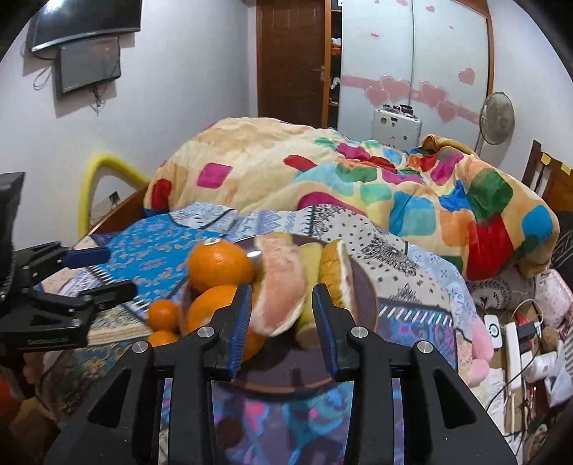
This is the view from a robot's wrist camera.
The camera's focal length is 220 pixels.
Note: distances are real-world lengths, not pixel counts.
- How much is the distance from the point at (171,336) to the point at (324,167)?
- The distance is about 48.5 cm.
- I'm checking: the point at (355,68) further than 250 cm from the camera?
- No
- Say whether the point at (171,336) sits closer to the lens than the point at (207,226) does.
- Yes
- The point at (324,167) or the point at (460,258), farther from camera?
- The point at (324,167) is the more distant one.
